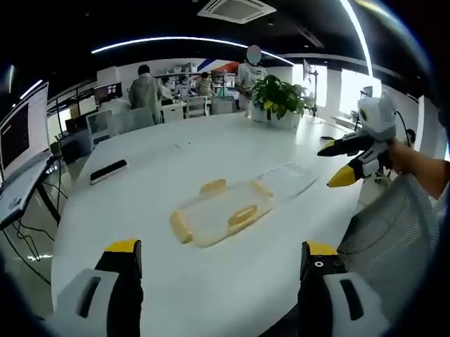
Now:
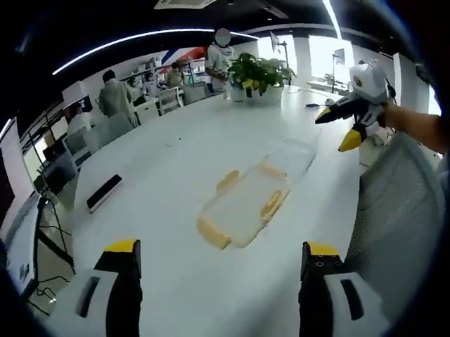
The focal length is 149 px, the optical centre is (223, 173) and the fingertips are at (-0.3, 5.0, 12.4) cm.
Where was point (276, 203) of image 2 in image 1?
[249, 217]
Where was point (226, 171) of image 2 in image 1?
[217, 179]
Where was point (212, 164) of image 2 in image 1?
[208, 171]
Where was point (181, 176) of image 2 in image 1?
[177, 174]
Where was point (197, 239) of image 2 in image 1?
[165, 229]
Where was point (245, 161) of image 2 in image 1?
[239, 175]
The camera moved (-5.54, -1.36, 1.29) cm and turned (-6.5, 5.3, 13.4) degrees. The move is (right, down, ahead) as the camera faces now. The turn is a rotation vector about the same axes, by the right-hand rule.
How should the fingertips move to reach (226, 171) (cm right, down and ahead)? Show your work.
In image 1: (217, 179)
Lens distortion: small
With the camera's turn undone = (217, 179) rotated by (6.5, -5.3, -13.4) degrees = (203, 165)
Parallax in x = 203 - 226 = -23 px
Pixels from centre = 203 - 223 = -20 px
Depth = (focal length * move right - pixels from centre * move ahead) / parallax = (149 * (-5.54) - (-20) * 1.29) / (-23) = (-825.46 - (-25.8)) / (-23) = -799.66 / (-23) = 34.8 cm
Right of the camera = (x - centre x) * depth / focal length = (226 - 223) * 34.8 / 149 = 0.7 cm
Down from the camera = (y - centre y) * depth / focal length = (171 - 173) * 34.8 / 149 = -0.5 cm
From the fingertips = (right, down, depth) - fingertips = (0.7, -0.5, 34.8) - (-0.3, 5.0, 12.4) = (1.0, -5.5, 22.4) cm
If I closed now, would that point be between the fingertips? no
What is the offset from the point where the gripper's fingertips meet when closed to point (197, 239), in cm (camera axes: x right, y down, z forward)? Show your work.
In image 1: (165, 229)
Lens distortion: small
With the camera's turn undone = (165, 229) rotated by (6.5, -5.3, -13.4) degrees = (164, 225)
Parallax in x = 164 - 197 = -33 px
Pixels from centre = 164 - 223 = -59 px
Depth = (focal length * move right - pixels from centre * move ahead) / parallax = (149 * (-5.54) - (-59) * 1.29) / (-33) = (-825.46 - (-76.11)) / (-33) = -749.35 / (-33) = 22.7 cm
Right of the camera ~ -4.3 cm
Down from the camera ~ 11.0 cm
From the fingertips = (right, down, depth) - fingertips = (-4.3, 11.0, 22.7) - (-0.3, 5.0, 12.4) = (-4.0, 6.0, 10.3) cm
If I closed now, would that point be between the fingertips? no
